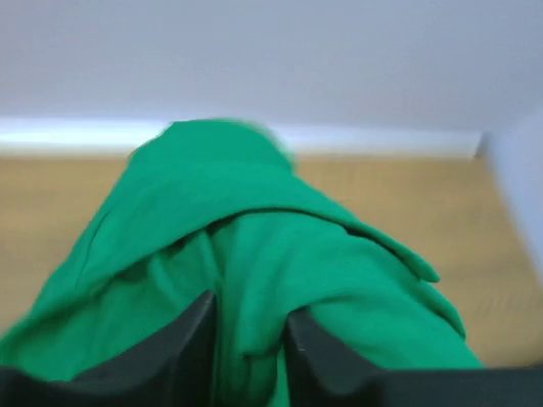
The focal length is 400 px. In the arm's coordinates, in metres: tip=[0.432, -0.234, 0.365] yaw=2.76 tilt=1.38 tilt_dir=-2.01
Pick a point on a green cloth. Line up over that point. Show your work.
Green cloth: at (208, 210)
Going straight down, the gripper lands at: (247, 300)
Error right in the picture ≈ -0.019 m
Error up in the picture ≈ 0.029 m
Picture right, in the arm's axes = (cos(yaw), sin(yaw)) = (cos(2.76), sin(2.76)) = (-0.928, 0.372)
Picture up, in the arm's axes = (-sin(yaw), cos(yaw)) = (-0.372, -0.928)
Move = error right × picture right + error up × picture up = -0.019 × (-0.928, 0.372) + 0.029 × (-0.372, -0.928) = (0.007, -0.034) m
New position = tip + move = (0.432, -0.234) + (0.007, -0.034) = (0.439, -0.268) m
Length of the move = √(0.007² + (-0.034)²) = 0.035 m
Lined up already (within 0.02 m)? 0.035 ≥ 0.02, so no
